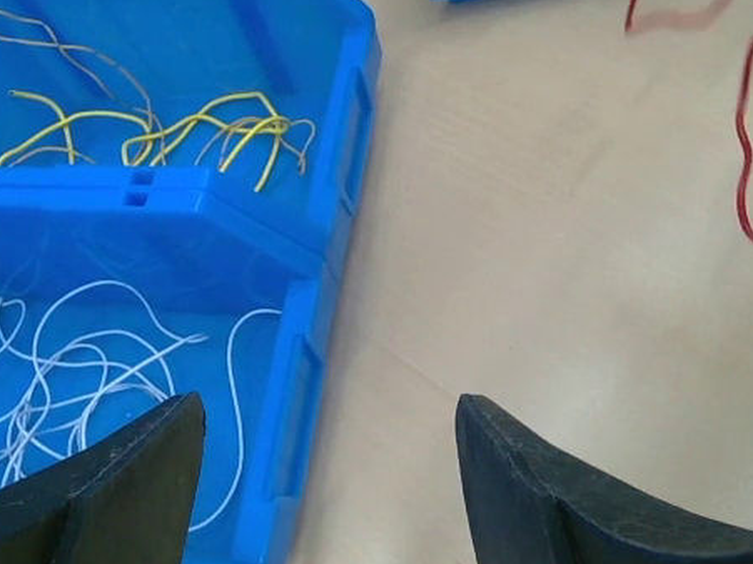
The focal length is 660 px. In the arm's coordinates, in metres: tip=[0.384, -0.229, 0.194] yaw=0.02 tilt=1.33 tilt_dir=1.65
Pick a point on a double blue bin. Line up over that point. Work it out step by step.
Double blue bin: pixel (318, 267)
Going straight down, the gripper lands at: (434, 523)
Gap right in the picture: about -0.040 m
Gap up in the picture: about 0.109 m
Picture right, in the arm's axes = (cos(yaw), sin(yaw)) = (cos(0.02), sin(0.02)) = (1.000, 0.020)
Picture up, in the arm's axes = (-sin(yaw), cos(yaw)) = (-0.020, 1.000)
Move = gap right * picture right + gap up * picture up = -0.040 * (1.000, 0.020) + 0.109 * (-0.020, 1.000) = (-0.042, 0.108) m
Target = tip + move = (0.384, -0.229) + (-0.042, 0.108) = (0.342, -0.121) m
Length of the move = sqrt((-0.042)^2 + 0.108^2) = 0.116 m
Lined up already (within 0.02 m)? 0.116 >= 0.02, so no
